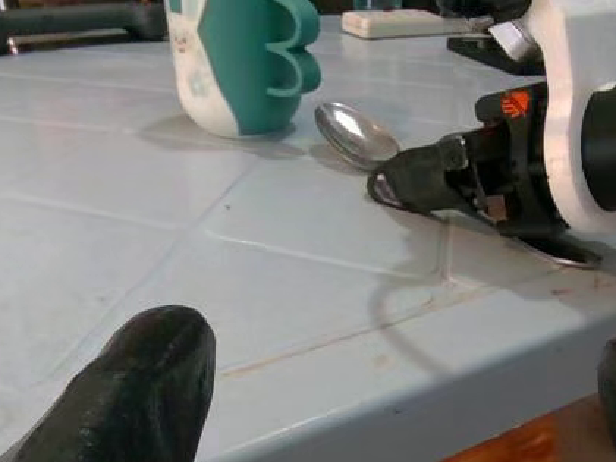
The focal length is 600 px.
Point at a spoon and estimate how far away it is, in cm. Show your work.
Location: (364, 143)
Opposite edges: (337, 151), (369, 118)
Size in the image = √((369 − 337)² + (151 − 118)²) = 46 px
Actual size ≈ 2.6 cm
Depth = focal length × actual size ÷ size in the image = 600 × 2.6 ÷ 46 = 33.9 cm
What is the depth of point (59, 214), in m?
0.277
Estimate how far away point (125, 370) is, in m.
0.074
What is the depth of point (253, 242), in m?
0.257
